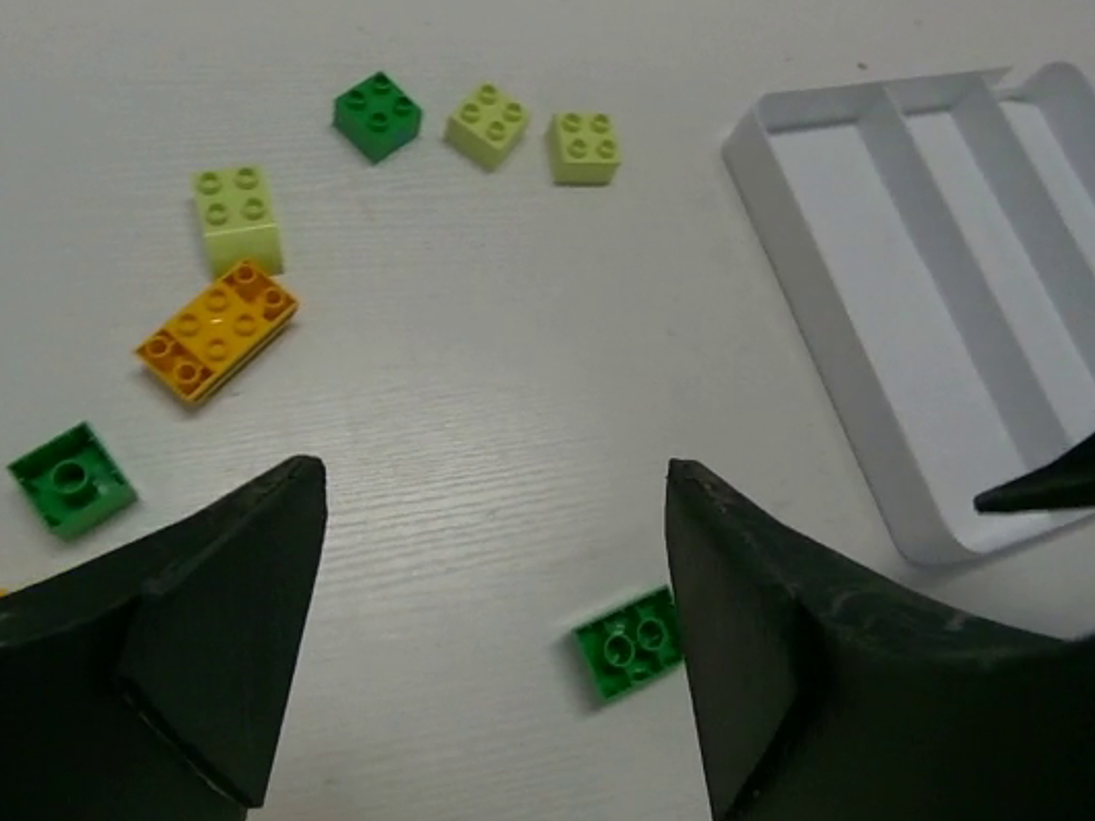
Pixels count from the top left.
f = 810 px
Can you tell how far the orange brick at pixel column 217, row 331 is from the camera, in centimeters? 34 centimetres
Set the gripper width for the pale brick at pixel column 240, row 217: how wide is it, in centimeters? 3 centimetres
For this image, determine the depth of the pale brick at pixel column 240, row 217. I need it in centimeters. 36 centimetres
How far off is the pale brick at pixel column 240, row 217 from the orange brick at pixel column 217, row 331, in centimeters? 6 centimetres
